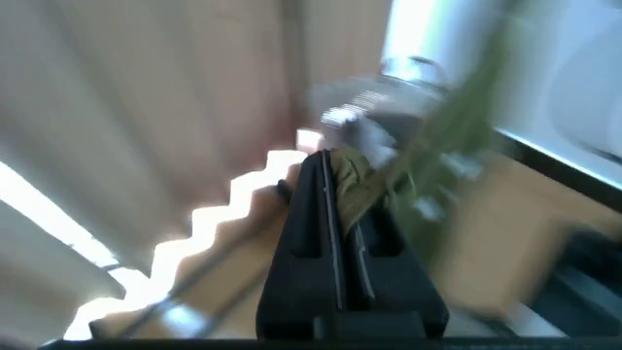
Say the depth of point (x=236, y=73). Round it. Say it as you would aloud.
Thirty-five inches
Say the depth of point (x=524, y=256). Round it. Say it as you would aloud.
Forty-two inches
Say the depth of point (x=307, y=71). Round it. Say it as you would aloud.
Forty-three inches
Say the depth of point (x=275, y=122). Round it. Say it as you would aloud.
Forty-four inches
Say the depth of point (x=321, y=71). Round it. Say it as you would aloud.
Forty-five inches
